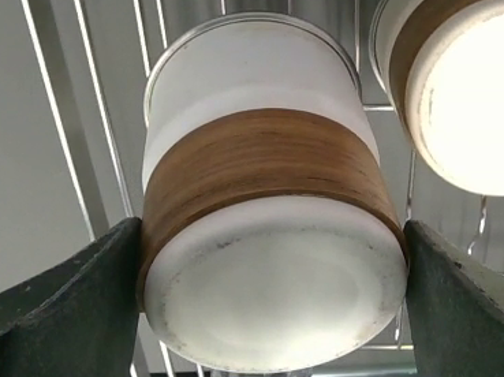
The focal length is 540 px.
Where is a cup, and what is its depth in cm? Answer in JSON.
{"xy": [273, 273], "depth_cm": 11.6}
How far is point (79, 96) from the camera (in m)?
0.291
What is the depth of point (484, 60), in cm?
15.6
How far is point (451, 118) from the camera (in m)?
0.165
